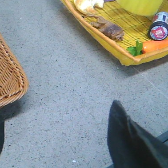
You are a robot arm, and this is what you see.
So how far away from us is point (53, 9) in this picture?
63.4 cm
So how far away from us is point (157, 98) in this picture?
46.1 cm
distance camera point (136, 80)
48.7 cm
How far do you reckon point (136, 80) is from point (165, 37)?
16.6 cm
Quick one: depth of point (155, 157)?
7.7 cm
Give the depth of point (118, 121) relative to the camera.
10.6 cm
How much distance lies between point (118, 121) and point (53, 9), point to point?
59.0 cm
